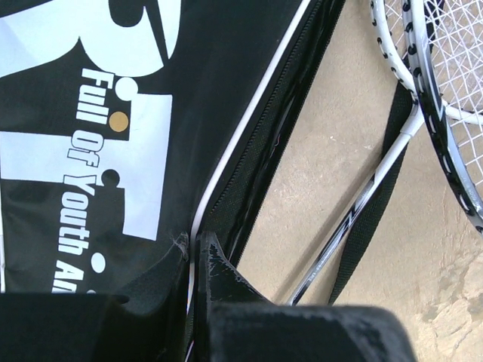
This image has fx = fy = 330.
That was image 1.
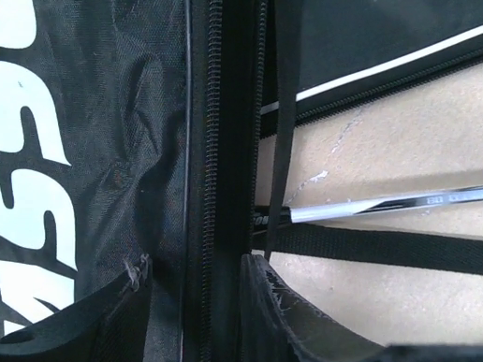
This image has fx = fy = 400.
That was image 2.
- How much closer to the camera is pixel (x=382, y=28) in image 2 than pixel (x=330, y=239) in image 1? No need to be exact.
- 71mm.
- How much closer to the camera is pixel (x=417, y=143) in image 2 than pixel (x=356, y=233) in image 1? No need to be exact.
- 54mm.
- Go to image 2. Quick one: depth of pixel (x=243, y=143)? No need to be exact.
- Approximately 146mm.
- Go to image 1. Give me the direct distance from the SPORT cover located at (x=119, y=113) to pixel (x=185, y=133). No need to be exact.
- Approximately 42mm.
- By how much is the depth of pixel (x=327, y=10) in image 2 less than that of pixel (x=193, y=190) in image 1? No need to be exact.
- 28mm.
